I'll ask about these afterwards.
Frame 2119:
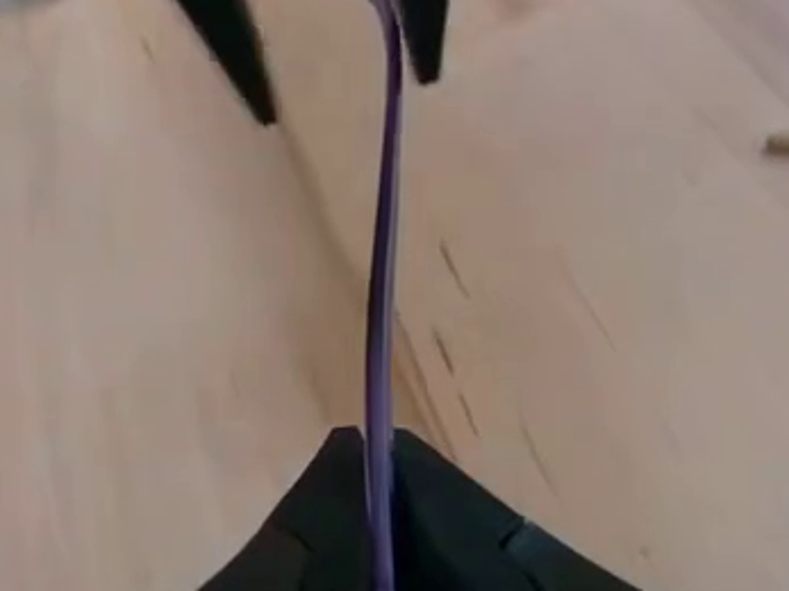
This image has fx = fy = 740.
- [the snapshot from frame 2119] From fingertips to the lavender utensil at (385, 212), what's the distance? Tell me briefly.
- From the end effector fingertips to the lavender utensil at (385, 212) it is 0.091 metres.
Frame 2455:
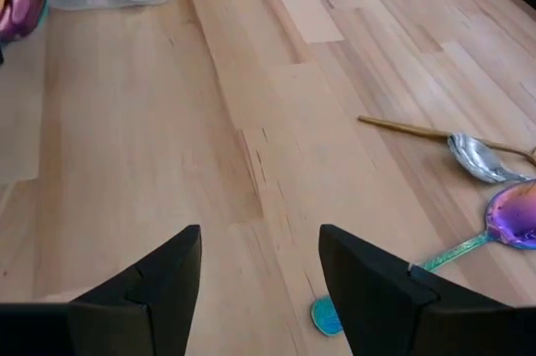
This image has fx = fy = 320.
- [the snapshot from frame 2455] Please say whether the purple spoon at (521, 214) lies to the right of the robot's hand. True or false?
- true
